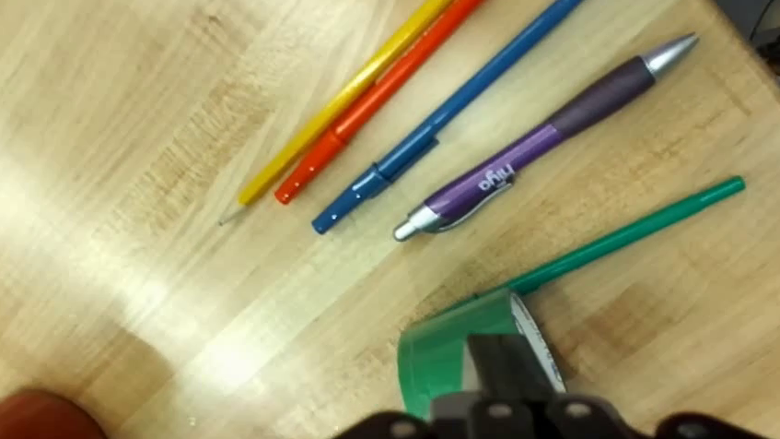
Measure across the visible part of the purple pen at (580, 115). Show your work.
Real span ~ 13.6 cm
Edge pixels: (400, 240), (695, 36)
Apparent span = sqrt((695 - 400)**2 + (240 - 36)**2) = 359 px
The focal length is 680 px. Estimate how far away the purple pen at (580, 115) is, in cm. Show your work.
Depth = focal length * real span / apparent span = 680 * 13.6 / 359 = 25.8 cm
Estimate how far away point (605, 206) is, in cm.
28.4
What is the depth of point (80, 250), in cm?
33.6
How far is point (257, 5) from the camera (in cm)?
28.1
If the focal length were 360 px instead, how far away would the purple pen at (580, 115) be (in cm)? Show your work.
Depth = focal length * real span / apparent span = 360 * 13.6 / 359 = 13.6 cm
